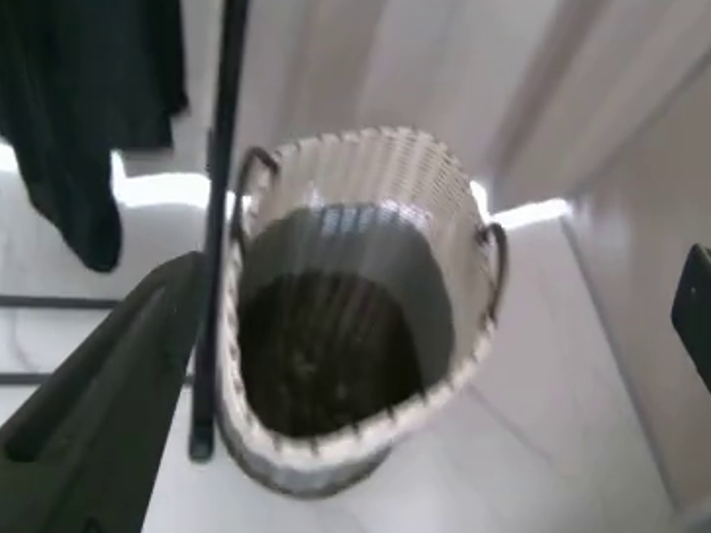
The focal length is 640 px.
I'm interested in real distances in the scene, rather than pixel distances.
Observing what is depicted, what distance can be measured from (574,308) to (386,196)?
0.631 m

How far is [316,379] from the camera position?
114.5 cm

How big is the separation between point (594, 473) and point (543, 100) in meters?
0.785

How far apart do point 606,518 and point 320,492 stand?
0.580m

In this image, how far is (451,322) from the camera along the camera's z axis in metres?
0.904

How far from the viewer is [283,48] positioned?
1126 mm

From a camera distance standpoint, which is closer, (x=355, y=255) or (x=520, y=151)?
(x=355, y=255)

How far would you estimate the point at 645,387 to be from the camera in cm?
130.5

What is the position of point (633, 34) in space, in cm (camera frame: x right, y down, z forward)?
(55.6, -46.5, 123.0)

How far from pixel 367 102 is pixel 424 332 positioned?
0.509 m

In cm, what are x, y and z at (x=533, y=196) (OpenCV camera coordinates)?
(45.7, -17.8, 159.2)

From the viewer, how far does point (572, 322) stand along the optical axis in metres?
1.388

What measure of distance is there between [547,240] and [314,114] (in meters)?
0.632

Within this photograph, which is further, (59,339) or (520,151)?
(520,151)

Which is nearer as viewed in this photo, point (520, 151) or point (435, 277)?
point (435, 277)

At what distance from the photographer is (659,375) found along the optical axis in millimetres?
1279

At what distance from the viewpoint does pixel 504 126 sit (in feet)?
4.584

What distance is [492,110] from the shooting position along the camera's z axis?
134.9 cm

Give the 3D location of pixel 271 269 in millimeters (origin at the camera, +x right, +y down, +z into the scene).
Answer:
(-134, 5, 1028)

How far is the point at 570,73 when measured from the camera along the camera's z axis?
1299mm

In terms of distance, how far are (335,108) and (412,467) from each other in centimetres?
70.6
